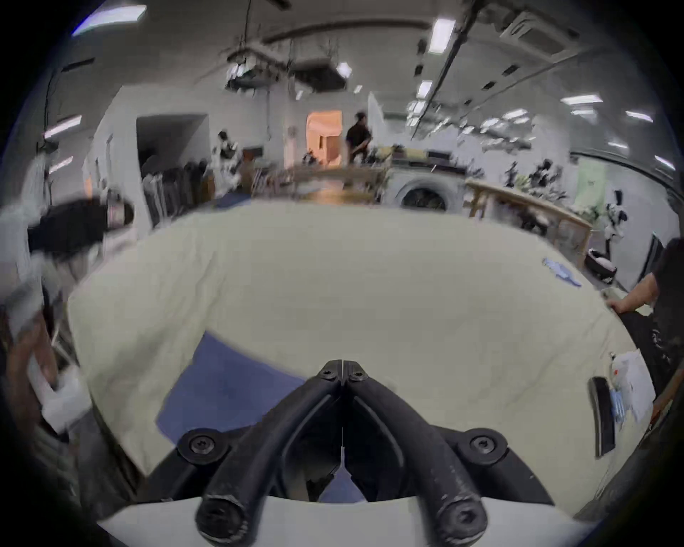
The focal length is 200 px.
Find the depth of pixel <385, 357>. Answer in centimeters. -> 24.6 centimeters.
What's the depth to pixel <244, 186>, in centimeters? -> 339.4 centimeters.
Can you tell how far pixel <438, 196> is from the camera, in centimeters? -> 131.4 centimeters.
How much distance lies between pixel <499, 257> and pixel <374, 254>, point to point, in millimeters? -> 419 millimeters.
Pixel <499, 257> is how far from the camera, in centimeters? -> 51.4 centimeters.
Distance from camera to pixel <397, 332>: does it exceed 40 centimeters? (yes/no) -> No.
